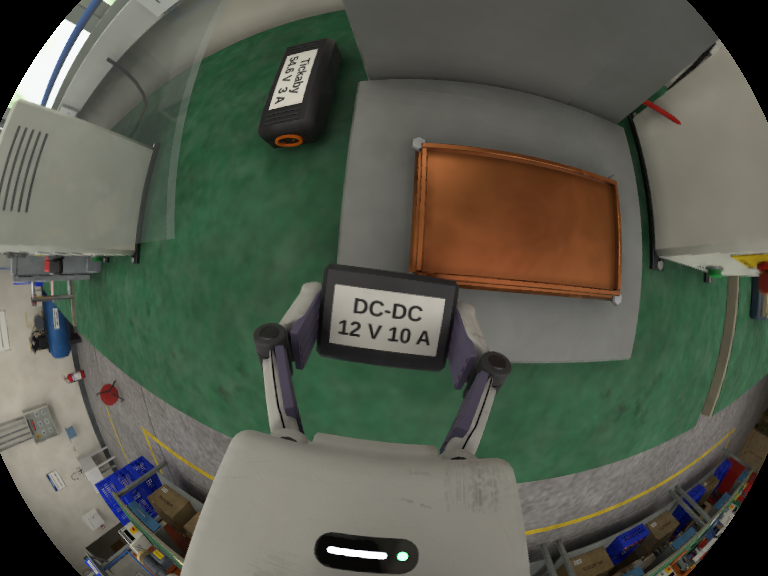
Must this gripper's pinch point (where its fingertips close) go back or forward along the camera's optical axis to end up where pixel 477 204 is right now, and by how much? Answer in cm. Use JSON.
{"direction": "forward", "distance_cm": 3.7}

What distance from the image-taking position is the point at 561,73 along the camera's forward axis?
0.131 meters

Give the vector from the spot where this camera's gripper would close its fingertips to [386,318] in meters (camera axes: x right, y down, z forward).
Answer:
(0.000, -0.002, -0.012)

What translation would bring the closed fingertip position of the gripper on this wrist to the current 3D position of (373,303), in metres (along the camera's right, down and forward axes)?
(-0.006, -0.010, -0.012)

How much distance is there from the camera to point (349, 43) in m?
0.227

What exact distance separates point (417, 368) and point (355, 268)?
0.061 metres

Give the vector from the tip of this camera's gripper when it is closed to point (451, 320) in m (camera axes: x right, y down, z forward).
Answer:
(0.033, -0.001, -0.010)

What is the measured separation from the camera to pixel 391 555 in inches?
1.06

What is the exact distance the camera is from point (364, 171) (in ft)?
0.668

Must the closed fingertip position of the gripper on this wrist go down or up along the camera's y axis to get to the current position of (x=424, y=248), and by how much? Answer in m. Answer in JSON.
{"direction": "up", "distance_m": 0.046}

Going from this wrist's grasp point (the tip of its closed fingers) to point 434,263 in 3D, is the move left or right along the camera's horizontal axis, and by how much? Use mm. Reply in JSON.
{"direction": "right", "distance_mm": 35}

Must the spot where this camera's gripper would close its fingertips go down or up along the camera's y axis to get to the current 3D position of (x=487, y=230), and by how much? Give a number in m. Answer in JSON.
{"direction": "up", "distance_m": 0.059}

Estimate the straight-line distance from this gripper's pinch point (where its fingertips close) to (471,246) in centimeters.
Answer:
8.8

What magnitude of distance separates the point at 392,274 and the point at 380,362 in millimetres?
45

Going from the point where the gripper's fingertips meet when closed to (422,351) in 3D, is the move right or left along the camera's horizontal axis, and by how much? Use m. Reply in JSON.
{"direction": "right", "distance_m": 0.018}

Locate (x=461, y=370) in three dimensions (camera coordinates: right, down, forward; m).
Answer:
(0.035, 0.037, 0.105)

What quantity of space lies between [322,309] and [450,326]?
0.066m

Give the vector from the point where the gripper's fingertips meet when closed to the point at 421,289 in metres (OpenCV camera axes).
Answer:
(0.017, -0.016, -0.012)

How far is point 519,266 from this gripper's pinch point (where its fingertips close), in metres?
0.111

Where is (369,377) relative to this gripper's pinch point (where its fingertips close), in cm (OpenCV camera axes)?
(-1.6, 7.3, 10.7)
